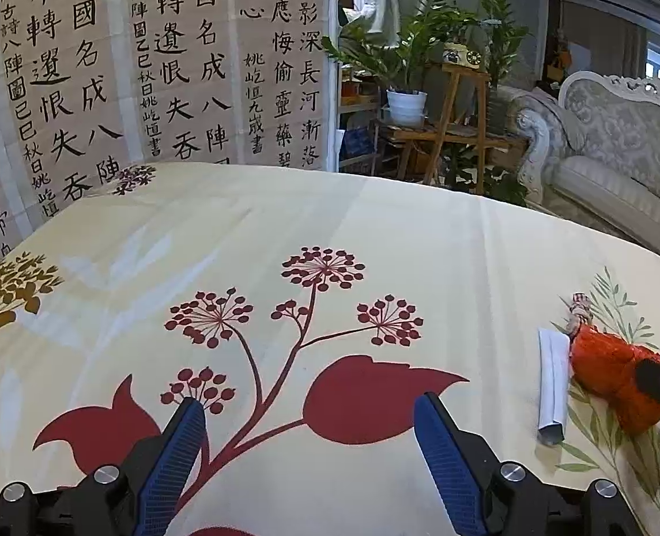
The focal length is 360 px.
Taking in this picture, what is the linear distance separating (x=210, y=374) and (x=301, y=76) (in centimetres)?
101.9

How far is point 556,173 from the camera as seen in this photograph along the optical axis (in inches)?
55.99

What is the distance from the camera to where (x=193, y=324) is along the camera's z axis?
0.198m

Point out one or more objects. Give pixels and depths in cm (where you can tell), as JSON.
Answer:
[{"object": "calligraphy screen", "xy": [15, 98]}, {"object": "bag", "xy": [611, 379]}, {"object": "sofa", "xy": [649, 173]}, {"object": "wooden stand", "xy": [448, 98], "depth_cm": 115.6}]

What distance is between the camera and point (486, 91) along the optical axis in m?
1.175

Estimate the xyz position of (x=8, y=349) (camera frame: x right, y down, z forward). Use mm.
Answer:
(-224, 48, 166)

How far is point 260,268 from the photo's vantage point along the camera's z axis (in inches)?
9.82

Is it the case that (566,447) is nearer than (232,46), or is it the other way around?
(566,447)

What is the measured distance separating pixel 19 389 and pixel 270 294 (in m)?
0.179

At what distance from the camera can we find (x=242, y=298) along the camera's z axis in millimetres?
222

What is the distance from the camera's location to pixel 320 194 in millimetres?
358

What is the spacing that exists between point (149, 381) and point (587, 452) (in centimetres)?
24.1

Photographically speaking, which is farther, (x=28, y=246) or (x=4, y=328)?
(x=28, y=246)

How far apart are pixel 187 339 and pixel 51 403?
93 mm

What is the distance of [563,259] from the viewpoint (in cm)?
29.1

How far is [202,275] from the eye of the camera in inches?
9.47

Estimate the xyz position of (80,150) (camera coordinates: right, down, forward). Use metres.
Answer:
(-0.572, -0.298, 0.649)

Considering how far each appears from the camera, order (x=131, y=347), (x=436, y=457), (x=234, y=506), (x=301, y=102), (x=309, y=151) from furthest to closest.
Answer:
(x=309, y=151) → (x=301, y=102) → (x=131, y=347) → (x=234, y=506) → (x=436, y=457)
